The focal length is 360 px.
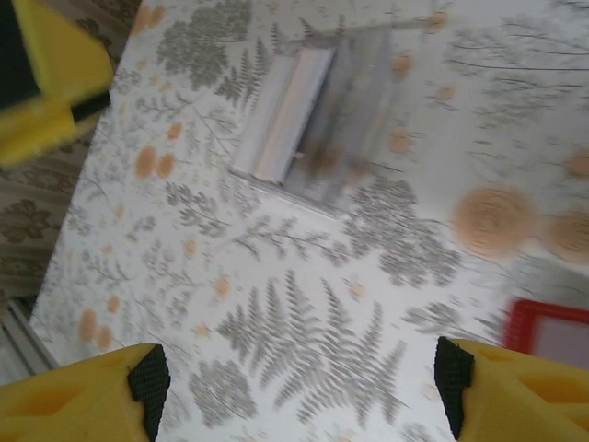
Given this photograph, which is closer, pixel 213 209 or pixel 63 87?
pixel 63 87

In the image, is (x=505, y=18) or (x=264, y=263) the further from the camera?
(x=264, y=263)

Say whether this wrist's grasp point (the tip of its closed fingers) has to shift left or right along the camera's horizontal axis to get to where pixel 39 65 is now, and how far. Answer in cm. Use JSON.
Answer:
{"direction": "left", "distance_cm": 9.0}

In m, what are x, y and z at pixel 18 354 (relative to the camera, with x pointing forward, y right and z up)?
(0.474, -0.372, -0.178)

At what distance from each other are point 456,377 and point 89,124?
0.207m

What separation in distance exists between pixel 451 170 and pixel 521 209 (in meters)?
0.045

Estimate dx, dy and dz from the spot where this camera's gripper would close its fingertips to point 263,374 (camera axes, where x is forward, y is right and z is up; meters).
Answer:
(0.179, -0.027, -0.081)

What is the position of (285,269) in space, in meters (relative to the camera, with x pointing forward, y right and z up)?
(0.278, -0.009, -0.037)

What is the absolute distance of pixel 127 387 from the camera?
0.241 feet

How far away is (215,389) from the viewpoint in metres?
0.295

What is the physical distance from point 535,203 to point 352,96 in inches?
5.73

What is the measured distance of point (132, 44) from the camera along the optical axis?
1.587 feet

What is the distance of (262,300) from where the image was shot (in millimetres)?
285

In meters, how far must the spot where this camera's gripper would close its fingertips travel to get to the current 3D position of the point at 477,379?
0.041

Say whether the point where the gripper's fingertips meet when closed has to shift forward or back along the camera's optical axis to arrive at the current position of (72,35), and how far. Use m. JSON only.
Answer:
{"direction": "forward", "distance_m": 0.043}

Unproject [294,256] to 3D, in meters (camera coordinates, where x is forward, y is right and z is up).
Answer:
(0.276, -0.002, -0.027)

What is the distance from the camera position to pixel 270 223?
295 millimetres

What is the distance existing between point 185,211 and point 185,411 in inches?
7.15

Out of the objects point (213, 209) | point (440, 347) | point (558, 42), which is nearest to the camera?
point (440, 347)

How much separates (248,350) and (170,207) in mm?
172

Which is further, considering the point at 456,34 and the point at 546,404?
the point at 456,34

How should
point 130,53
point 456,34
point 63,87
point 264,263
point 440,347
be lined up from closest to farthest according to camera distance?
point 440,347
point 63,87
point 456,34
point 264,263
point 130,53

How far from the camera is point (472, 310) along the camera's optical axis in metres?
0.202

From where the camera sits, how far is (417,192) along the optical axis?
0.232 metres

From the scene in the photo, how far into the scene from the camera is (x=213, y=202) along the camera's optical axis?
13.25 inches

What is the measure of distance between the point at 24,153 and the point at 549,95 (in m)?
0.281

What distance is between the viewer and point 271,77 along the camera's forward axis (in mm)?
238
